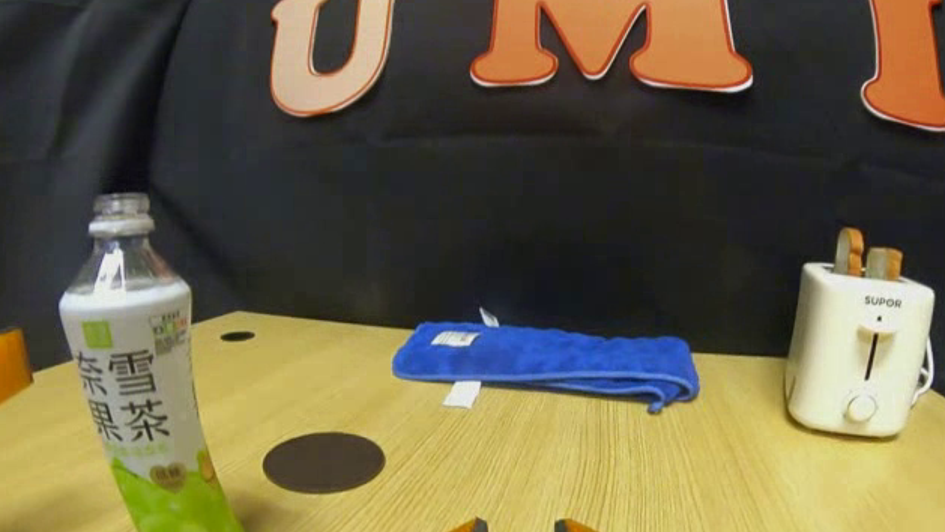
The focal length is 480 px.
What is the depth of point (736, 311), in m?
0.571
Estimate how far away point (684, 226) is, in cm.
55.6
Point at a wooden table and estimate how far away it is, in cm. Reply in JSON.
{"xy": [753, 516], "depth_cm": 25.2}
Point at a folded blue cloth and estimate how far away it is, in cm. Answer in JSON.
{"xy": [547, 361], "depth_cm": 50.7}
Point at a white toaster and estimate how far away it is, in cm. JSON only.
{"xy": [860, 349], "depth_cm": 32.6}
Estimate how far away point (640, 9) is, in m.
0.476
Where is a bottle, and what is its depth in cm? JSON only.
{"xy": [152, 426], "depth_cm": 13.5}
